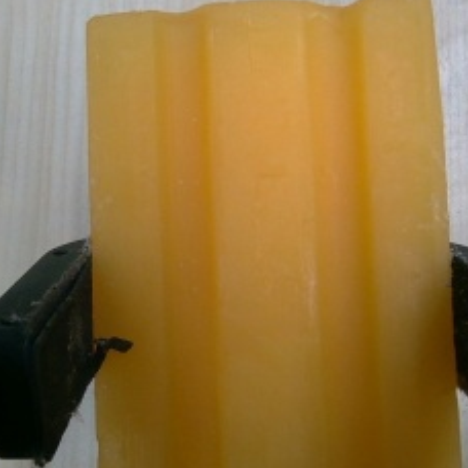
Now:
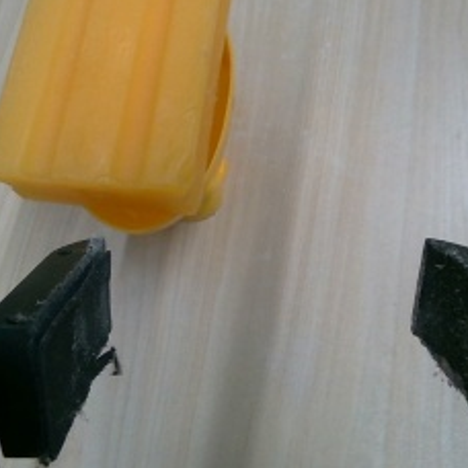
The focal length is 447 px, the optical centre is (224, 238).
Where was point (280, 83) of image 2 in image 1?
hidden
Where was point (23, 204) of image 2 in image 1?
hidden
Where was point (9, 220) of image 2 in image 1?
hidden
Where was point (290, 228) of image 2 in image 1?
hidden
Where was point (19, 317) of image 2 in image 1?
on the gripper
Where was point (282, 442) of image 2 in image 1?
out of view
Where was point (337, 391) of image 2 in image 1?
out of view
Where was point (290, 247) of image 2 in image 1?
hidden
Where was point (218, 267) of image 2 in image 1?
hidden
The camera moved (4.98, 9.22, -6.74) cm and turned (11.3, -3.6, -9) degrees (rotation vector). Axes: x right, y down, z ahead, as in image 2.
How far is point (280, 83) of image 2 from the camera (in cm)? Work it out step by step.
Same point in image 1: hidden, so can't triangulate
Estimated depth ≈ 23.6 cm
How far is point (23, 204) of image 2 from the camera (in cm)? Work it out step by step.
Same point in image 1: hidden, so can't triangulate
Estimated depth ≈ 23.6 cm
